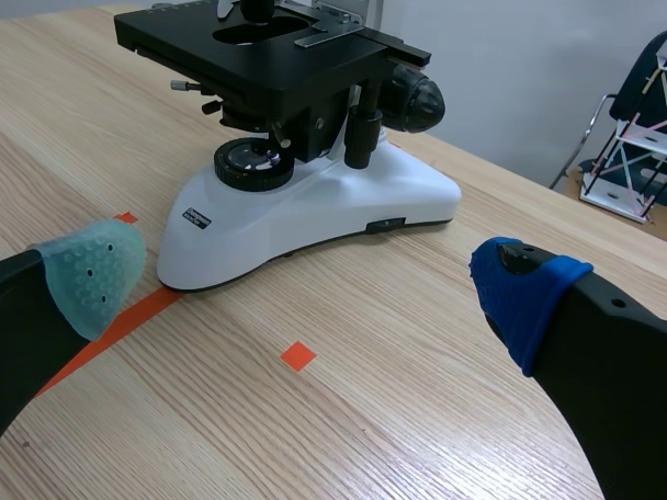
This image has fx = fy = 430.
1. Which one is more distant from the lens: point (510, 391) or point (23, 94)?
Point (23, 94) is more distant.
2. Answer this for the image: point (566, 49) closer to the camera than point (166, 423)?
No.
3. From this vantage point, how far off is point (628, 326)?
Close to 70 mm.
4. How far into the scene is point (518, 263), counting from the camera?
97 mm or so.
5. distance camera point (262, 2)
It's about 270 mm away.
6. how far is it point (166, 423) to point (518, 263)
251 mm
